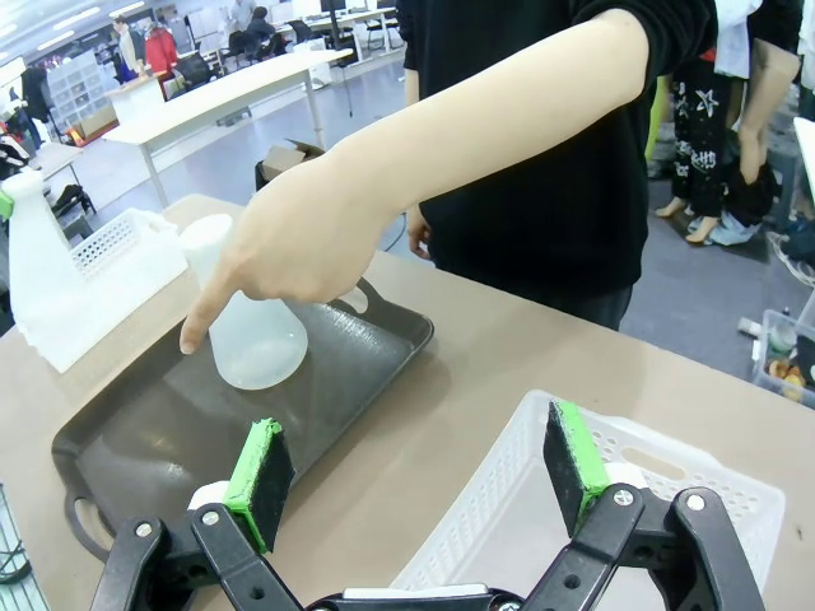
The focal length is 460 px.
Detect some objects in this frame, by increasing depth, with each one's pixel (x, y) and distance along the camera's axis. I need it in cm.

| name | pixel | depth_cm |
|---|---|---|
| white plastic basket | [504, 530] | 32.7 |
| translucent white bottle | [256, 344] | 42.8 |
| dark brown tray | [168, 427] | 44.0 |
| white plastic basket | [99, 269] | 70.0 |
| clear plastic bin | [762, 378] | 115.1 |
| white table | [199, 108] | 160.0 |
| white table | [51, 158] | 173.9 |
| cardboard box | [279, 158] | 222.8 |
| black office chair | [303, 33] | 388.8 |
| white table | [350, 19] | 402.0 |
| clear plastic bin | [64, 97] | 444.3 |
| cardboard box | [106, 116] | 482.1 |

